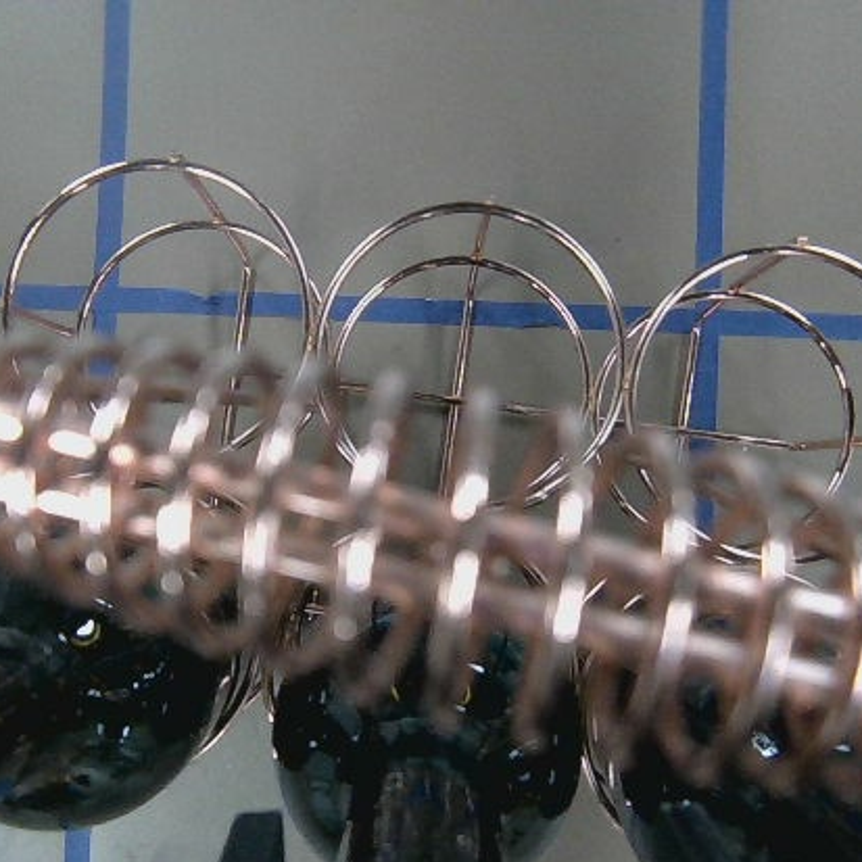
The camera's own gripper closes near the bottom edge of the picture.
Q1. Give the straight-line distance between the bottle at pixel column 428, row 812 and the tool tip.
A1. Approximately 0.6 in.

